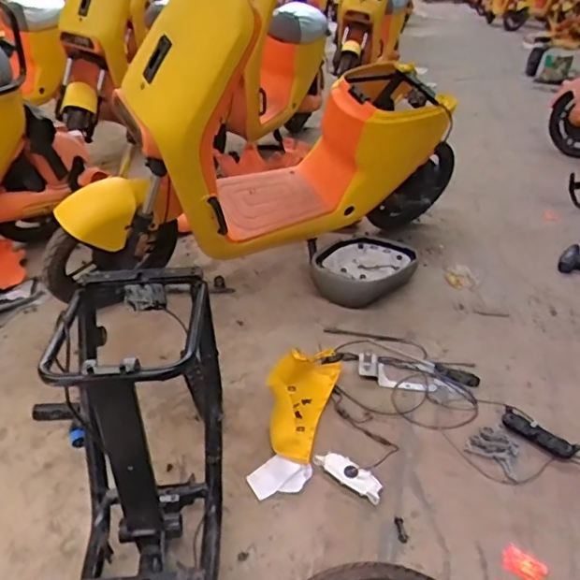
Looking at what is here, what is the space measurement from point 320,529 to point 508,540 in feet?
1.189

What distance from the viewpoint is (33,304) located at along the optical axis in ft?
5.306

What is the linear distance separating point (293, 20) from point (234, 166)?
2.684 ft

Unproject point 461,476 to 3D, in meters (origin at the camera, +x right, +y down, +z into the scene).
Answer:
(0.350, 0.381, 1.139)

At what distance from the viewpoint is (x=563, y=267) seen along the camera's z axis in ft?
6.914

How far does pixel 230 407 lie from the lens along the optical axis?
129.4 centimetres

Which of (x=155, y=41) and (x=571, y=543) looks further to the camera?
(x=155, y=41)

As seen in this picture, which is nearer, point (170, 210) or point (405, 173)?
point (170, 210)

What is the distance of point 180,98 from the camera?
1.171 meters

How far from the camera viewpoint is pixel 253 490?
1077 mm

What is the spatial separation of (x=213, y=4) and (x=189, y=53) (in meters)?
0.107

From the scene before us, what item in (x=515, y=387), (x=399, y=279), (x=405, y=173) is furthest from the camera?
(x=405, y=173)

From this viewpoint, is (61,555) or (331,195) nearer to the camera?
(61,555)

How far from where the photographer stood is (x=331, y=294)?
169.5 centimetres

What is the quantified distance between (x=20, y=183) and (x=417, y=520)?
147.5 centimetres

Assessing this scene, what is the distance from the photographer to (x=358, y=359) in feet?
4.696

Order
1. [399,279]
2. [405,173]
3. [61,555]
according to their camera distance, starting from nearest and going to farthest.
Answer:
[61,555]
[399,279]
[405,173]

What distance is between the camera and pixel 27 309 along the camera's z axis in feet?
5.244

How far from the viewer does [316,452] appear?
1194mm

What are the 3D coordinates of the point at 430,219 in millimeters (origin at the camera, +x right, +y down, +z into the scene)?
(613, -307, 2431)

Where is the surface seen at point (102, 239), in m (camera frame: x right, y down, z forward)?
(-0.461, -0.123, 1.373)

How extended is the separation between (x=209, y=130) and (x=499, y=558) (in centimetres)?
102.2

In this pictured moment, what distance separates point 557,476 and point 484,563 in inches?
10.69
